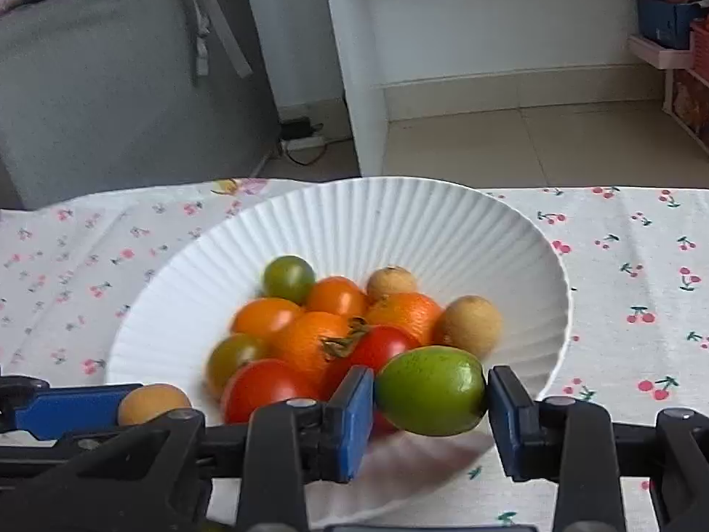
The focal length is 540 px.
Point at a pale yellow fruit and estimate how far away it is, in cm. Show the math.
Location: (472, 322)
Edge pixels: (443, 313), (501, 335)
Size in the image = √((501 − 443)² + (335 − 313)²) = 62 px
Real size ≈ 2.4 cm
Distance from the camera = focal length × real size / size in the image = 540 × 2.4 / 62 = 20.9 cm
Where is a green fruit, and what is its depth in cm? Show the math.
Location: (427, 391)
Edge pixels: (430, 346), (430, 436)
Size in the image = 436 − 346 = 90 px
Real size ≈ 2.4 cm
Distance from the camera = focal length × real size / size in the image = 540 × 2.4 / 90 = 14.4 cm
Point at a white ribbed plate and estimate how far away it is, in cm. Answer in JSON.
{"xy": [464, 243], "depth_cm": 27.1}
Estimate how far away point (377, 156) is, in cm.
108.7
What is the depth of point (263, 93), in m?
1.099
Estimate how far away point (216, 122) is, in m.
0.881
